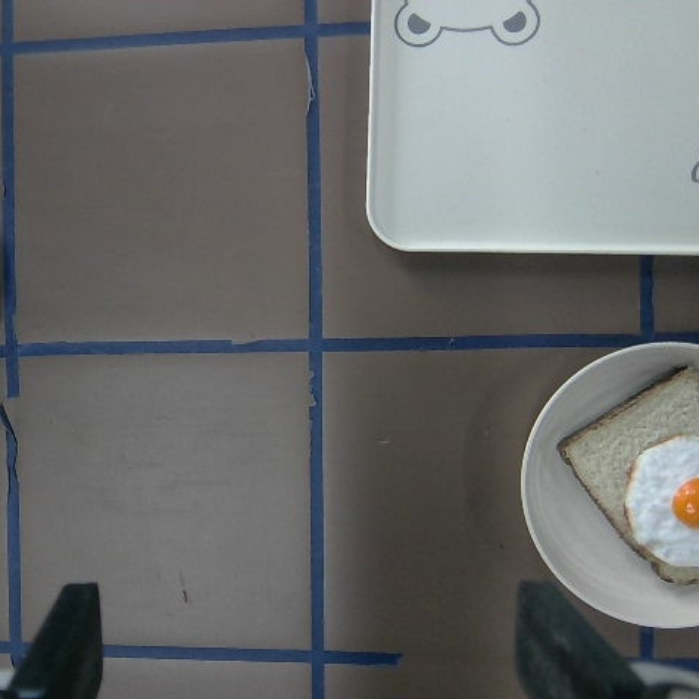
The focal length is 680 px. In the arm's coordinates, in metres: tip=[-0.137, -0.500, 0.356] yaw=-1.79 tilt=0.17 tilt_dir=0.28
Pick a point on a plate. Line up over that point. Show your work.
Plate: at (580, 548)
Going straight down, the gripper lands at: (311, 448)
Gap right in the picture ≈ 0.194 m
Gap up in the picture ≈ -0.076 m
Picture right, in the arm's axes = (cos(yaw), sin(yaw)) = (cos(-1.79), sin(-1.79)) = (-0.217, -0.976)
Picture up, in the arm's axes = (-sin(yaw), cos(yaw)) = (0.976, -0.217)
Move = gap right × picture right + gap up × picture up = 0.194 × (-0.217, -0.976) + (-0.076) × (0.976, -0.217) = (-0.116, -0.173) m
Target = tip + move = (-0.137, -0.500) + (-0.116, -0.173) = (-0.253, -0.673) m
Length of the move = √((-0.116)² + (-0.173)²) = 0.208 m
Lined up already (within 0.02 m)? 0.208 ≥ 0.02, so no
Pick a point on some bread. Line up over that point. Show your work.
Bread: at (676, 405)
Going straight down, the gripper lands at: (311, 448)
Gap right in the picture ≈ 0.256 m
Gap up in the picture ≈ 0.028 m
Picture right, in the arm's axes = (cos(yaw), sin(yaw)) = (cos(-1.79), sin(-1.79)) = (-0.217, -0.976)
Picture up, in the arm's axes = (-sin(yaw), cos(yaw)) = (0.976, -0.217)
Move = gap right × picture right + gap up × picture up = 0.256 × (-0.217, -0.976) + 0.028 × (0.976, -0.217) = (-0.028, -0.256) m
Target = tip + move = (-0.137, -0.500) + (-0.028, -0.256) = (-0.165, -0.756) m
Length of the move = √((-0.028)² + (-0.256)²) = 0.258 m
Lined up already (within 0.02 m)? 0.258 ≥ 0.02, so no
